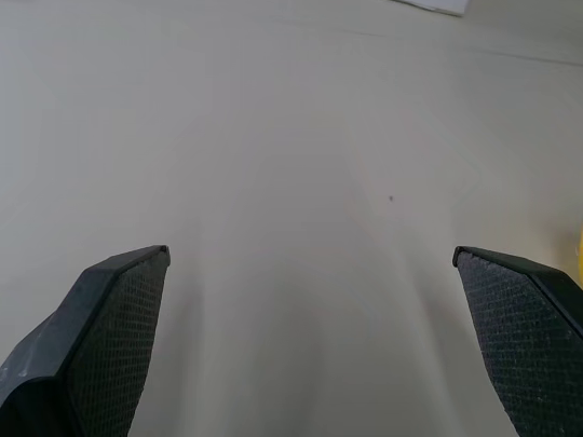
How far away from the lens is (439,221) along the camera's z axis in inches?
6.48

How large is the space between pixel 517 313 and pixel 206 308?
83mm

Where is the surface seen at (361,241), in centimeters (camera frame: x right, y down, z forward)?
(2.5, 0.8, 15.3)

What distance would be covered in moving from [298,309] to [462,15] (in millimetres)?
307

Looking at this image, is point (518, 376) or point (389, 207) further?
point (389, 207)

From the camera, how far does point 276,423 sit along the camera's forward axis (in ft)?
0.345

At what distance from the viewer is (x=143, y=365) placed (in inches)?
3.26

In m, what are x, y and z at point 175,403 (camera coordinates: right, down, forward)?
(-0.030, 0.047, 0.105)

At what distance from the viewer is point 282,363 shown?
0.117m

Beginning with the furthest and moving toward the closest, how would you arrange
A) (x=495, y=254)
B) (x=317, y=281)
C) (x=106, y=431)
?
(x=317, y=281) → (x=495, y=254) → (x=106, y=431)

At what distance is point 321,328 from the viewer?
4.97 inches

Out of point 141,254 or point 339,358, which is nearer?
point 141,254

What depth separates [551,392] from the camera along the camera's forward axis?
0.222 ft

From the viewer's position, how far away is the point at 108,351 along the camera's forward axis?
67 mm

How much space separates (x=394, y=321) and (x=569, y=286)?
0.214ft

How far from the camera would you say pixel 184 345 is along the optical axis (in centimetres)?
11.7

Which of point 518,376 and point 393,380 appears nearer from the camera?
point 518,376

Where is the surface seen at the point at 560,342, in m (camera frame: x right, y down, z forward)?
(0.041, 0.019, 0.066)

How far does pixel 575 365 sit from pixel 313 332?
0.237 ft

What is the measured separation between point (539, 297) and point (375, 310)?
0.066m

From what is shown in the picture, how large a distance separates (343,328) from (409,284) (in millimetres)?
30

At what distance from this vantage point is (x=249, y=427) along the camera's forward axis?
0.340ft

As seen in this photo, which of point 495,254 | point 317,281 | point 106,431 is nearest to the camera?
point 106,431
